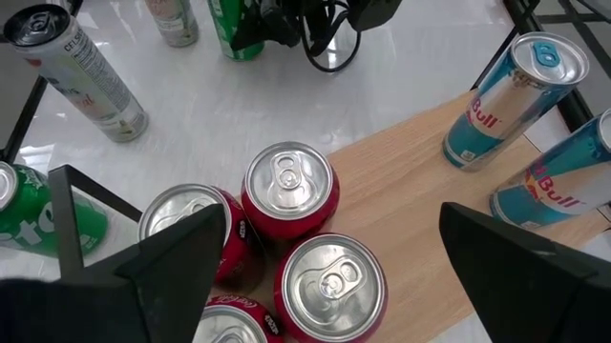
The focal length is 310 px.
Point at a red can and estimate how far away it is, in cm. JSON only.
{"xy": [329, 286], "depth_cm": 16.9}
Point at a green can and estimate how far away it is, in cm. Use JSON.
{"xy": [26, 211], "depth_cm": 24.9}
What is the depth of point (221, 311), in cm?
16.3
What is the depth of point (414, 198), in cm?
31.6
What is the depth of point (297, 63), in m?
0.460
